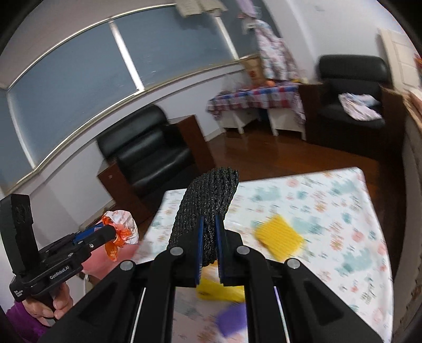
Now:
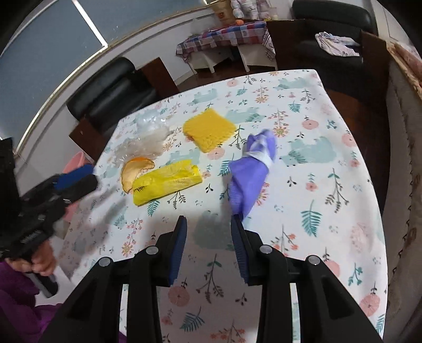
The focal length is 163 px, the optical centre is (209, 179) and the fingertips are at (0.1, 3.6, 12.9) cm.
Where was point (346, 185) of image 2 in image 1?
[375, 284]
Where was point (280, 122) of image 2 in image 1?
[336, 234]
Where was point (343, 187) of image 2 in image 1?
[373, 286]
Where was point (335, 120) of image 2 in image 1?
[374, 230]
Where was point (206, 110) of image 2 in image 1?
[272, 213]
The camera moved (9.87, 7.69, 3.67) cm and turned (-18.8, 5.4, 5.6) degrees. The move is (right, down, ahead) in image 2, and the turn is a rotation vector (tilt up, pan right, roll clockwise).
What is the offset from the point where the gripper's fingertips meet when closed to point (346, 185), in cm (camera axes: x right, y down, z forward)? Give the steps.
Same point in image 1: (375, 284)
Lens distortion: too large to triangulate
Estimated depth ≈ 11.5 cm
Right of the camera ≈ 13.0 cm
Down from the camera ≈ 0.5 cm
Offset = (right, down, depth) - fingertips = (13.0, 0.5, 11.5) - (0.1, 3.6, 12.9) = (12.9, -3.1, -1.4) cm
Between the fingers? no
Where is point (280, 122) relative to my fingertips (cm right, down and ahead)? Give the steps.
Same point in image 1: (336, 234)
Lens distortion: too large to triangulate
Estimated depth ≈ 19.3 cm
Right of the camera ≈ 9.4 cm
Down from the camera ≈ -7.7 cm
Offset = (right, down, depth) - fingertips = (9.4, -7.7, 19.3) - (0.1, 3.6, 12.9) = (9.3, -11.3, 6.4) cm
Between the fingers? no
